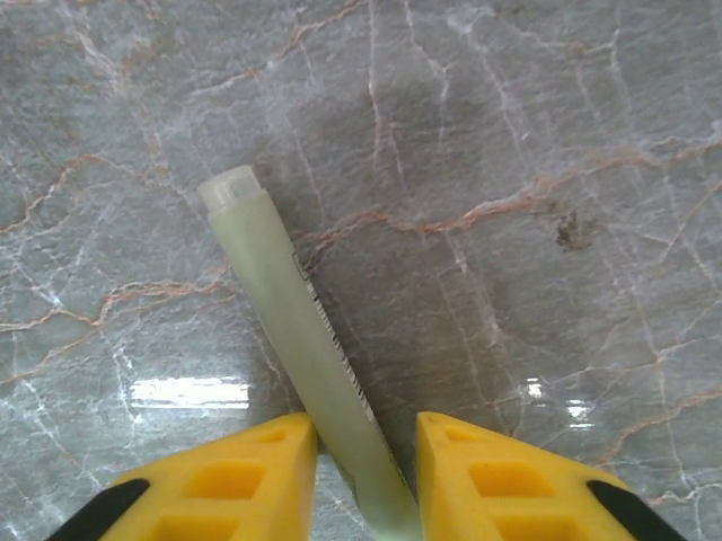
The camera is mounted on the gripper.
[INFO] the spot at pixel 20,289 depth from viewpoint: 90 millimeters
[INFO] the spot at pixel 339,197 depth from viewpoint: 81 millimeters
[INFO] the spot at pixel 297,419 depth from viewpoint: 85 millimeters
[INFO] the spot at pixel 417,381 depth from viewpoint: 90 millimeters
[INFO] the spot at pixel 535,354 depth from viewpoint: 87 millimeters
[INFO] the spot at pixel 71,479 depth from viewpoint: 102 millimeters
